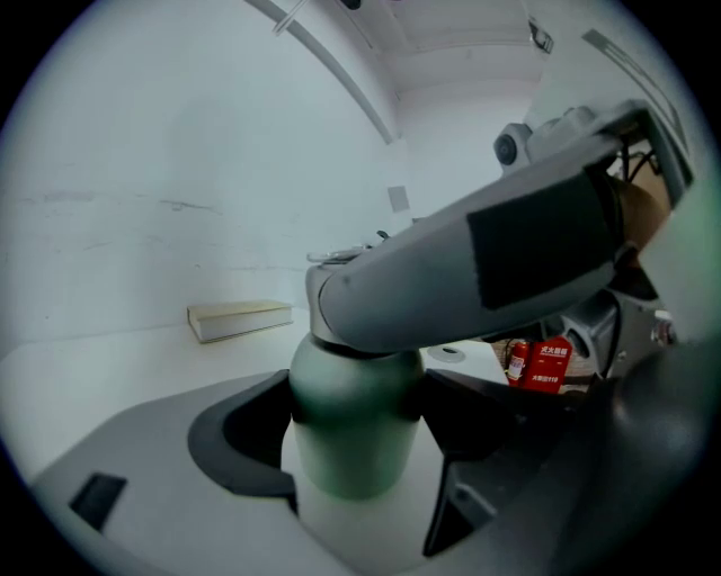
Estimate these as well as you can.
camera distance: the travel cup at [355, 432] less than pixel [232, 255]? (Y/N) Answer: Y
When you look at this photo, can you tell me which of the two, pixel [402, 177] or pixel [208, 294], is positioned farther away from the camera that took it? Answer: pixel [402, 177]
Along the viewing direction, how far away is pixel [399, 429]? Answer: 8.6 cm
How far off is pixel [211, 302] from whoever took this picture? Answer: 35.6 cm
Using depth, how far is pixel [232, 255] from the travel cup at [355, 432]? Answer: 50.4 cm
